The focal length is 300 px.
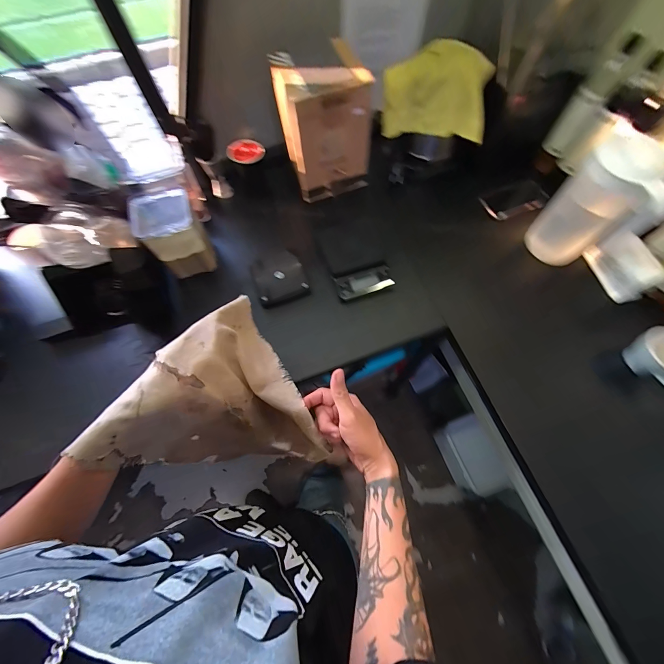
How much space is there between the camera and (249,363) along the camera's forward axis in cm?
42.8

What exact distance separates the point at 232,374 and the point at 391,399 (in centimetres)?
116.2

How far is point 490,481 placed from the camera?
1.144 meters

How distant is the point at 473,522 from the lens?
1.339 metres

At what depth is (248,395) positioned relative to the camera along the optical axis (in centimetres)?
43.8

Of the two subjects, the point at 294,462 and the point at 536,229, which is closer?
the point at 536,229

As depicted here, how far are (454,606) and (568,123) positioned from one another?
1678 mm

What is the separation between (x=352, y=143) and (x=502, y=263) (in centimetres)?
46.8

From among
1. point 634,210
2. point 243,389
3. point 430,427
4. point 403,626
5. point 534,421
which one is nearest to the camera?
point 403,626

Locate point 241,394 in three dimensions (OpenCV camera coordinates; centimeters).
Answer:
(-12.9, 8.9, 43.1)

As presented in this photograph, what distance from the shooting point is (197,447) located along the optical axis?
0.493m

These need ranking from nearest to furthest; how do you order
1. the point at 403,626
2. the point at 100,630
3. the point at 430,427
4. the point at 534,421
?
1. the point at 100,630
2. the point at 403,626
3. the point at 534,421
4. the point at 430,427

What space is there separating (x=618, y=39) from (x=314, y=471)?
1593 millimetres

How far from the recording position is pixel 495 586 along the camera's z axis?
1.201 m

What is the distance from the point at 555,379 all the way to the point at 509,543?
97.1 centimetres

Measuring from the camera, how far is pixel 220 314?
1.403 feet

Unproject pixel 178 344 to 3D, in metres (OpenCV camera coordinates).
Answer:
(-0.201, 0.016, 0.396)

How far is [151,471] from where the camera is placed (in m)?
1.323

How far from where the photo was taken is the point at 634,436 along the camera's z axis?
2.117ft

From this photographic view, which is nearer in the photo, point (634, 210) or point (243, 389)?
point (243, 389)

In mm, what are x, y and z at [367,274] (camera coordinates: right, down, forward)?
(82, -130, 690)

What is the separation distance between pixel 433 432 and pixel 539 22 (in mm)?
1338

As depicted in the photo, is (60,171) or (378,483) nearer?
(378,483)
